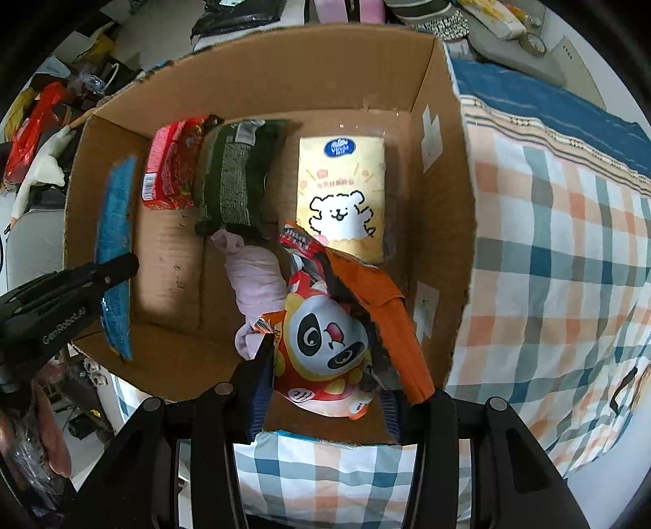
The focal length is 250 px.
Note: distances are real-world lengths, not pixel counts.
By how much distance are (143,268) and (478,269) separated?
0.36 metres

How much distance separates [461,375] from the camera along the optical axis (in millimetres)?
207

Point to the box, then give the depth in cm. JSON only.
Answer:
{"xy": [443, 183], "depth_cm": 13.1}

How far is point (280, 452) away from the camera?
0.772ft

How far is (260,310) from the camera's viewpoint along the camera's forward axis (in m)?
0.19

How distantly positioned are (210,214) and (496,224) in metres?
0.26

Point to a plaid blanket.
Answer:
(549, 243)

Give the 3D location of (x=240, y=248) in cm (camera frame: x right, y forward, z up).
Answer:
(-6.6, 19.3, 2.3)

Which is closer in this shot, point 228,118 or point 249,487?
point 228,118

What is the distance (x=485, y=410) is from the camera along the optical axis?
0.199 ft

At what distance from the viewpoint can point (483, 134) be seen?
18.1 cm

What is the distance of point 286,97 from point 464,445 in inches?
16.20

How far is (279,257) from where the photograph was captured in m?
0.22

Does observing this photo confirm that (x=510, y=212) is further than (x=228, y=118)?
No

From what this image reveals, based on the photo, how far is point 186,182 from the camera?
211mm

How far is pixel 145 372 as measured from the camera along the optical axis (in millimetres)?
154

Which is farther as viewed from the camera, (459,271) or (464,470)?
(464,470)

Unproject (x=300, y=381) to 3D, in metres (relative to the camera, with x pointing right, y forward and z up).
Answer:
(-0.009, 0.093, -0.041)

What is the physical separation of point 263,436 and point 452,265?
0.26 metres
